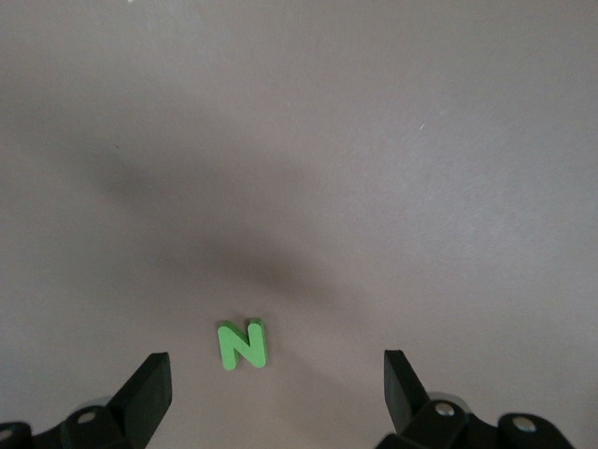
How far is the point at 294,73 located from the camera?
0.218 metres

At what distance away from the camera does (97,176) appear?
232mm

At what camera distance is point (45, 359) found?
253mm

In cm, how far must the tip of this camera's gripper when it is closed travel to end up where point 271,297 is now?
7.7

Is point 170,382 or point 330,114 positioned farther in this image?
point 330,114

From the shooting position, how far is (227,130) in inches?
8.83

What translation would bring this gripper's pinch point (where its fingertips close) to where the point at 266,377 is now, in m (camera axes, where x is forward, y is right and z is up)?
(0.084, -0.013, -0.044)

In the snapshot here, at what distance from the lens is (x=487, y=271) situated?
0.232 metres

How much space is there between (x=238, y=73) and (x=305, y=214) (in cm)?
9.5

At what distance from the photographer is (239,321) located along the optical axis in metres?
0.243

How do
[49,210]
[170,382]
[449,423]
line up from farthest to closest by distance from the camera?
[49,210]
[170,382]
[449,423]

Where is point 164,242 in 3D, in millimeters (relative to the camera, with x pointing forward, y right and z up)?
(237, -89, -11)

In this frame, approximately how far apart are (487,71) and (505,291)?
0.451 feet

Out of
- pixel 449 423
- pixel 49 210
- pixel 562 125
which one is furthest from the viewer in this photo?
pixel 49 210

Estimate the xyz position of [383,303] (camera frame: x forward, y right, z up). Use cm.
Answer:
(23.7, 5.4, -5.1)

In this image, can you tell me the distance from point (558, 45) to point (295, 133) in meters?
0.162

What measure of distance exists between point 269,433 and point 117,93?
25.0 centimetres

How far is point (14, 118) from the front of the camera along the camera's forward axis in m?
0.229

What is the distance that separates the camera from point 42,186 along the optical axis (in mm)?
235

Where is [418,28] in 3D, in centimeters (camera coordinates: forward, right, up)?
(21.1, 6.9, 11.6)

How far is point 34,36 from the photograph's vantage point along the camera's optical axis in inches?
8.68

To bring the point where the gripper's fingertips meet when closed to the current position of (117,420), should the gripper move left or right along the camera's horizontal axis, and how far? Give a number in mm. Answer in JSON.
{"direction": "left", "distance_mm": 46}

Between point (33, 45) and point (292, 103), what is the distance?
0.164 metres

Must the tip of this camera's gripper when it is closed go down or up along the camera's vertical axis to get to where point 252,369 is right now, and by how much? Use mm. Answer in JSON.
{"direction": "down", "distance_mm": 39}

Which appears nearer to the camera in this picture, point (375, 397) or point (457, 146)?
point (457, 146)

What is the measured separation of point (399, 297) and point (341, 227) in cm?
6.0
